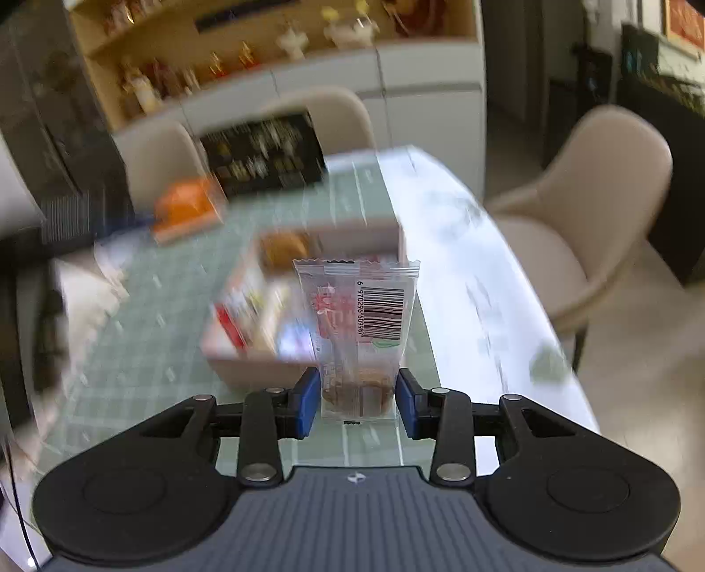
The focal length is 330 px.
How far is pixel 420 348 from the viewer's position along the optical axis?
1.097 ft

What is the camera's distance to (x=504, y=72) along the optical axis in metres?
2.25

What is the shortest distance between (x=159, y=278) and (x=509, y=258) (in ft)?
1.79

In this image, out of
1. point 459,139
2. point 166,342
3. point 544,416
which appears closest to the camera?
point 544,416

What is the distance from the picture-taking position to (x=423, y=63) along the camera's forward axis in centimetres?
105.2

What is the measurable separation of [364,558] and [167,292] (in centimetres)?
53.1

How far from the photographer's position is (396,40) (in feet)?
3.68

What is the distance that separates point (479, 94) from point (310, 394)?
1424mm

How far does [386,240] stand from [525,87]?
2.84 meters

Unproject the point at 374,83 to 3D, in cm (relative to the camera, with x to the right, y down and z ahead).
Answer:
(8.2, -79.1, 111.1)

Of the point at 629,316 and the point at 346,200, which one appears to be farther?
the point at 629,316

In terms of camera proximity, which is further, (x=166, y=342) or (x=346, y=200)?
(x=346, y=200)

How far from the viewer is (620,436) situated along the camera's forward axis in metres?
0.78

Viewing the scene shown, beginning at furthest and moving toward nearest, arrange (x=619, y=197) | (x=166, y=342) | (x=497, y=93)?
1. (x=497, y=93)
2. (x=619, y=197)
3. (x=166, y=342)

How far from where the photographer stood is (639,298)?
1.14m

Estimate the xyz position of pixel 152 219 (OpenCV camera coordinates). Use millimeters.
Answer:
(-400, -136, 563)

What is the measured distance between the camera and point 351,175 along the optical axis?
612 mm

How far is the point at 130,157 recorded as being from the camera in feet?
3.67

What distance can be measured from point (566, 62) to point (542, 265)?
2448 millimetres

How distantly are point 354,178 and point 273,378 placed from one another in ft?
1.40

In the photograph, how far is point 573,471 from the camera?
1.83 inches

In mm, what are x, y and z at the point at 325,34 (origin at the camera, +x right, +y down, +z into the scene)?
(-117, -1082, 1109)

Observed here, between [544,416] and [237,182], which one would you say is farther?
[237,182]
